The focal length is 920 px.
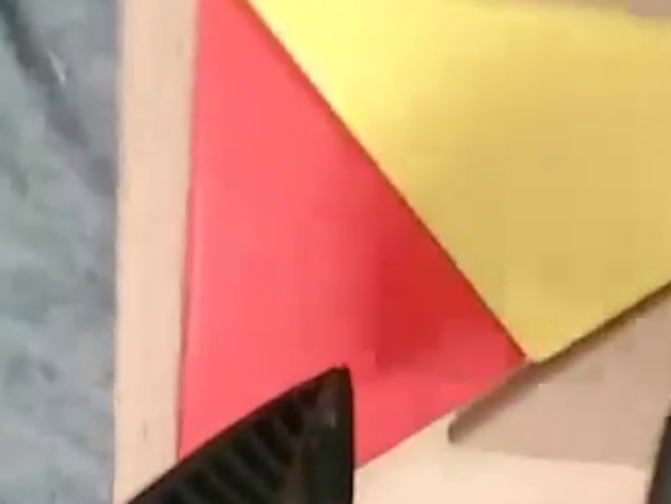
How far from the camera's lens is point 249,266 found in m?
0.13

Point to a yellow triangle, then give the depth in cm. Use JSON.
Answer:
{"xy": [572, 154], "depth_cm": 12.1}

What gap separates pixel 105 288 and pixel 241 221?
0.03m

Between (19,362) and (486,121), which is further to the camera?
(19,362)

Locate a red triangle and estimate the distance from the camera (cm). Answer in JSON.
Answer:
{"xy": [290, 274], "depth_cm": 13.2}

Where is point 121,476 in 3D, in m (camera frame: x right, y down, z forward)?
(-0.034, 0.036, 0.152)

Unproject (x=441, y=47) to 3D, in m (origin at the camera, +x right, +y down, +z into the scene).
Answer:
(0.014, -0.026, 0.117)

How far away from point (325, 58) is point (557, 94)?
3.0 centimetres

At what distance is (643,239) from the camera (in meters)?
0.12

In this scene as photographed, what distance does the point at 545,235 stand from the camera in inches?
4.98

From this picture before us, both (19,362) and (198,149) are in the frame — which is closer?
(198,149)

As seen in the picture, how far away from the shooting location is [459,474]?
0.496 ft

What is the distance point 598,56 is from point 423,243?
34 mm

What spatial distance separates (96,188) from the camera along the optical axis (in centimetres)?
13.8

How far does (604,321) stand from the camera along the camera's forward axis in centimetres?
13.2

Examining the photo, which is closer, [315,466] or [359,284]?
[315,466]

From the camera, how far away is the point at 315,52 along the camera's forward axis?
4.69 inches

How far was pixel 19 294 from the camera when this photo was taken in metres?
0.15

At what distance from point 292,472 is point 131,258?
0.05 m
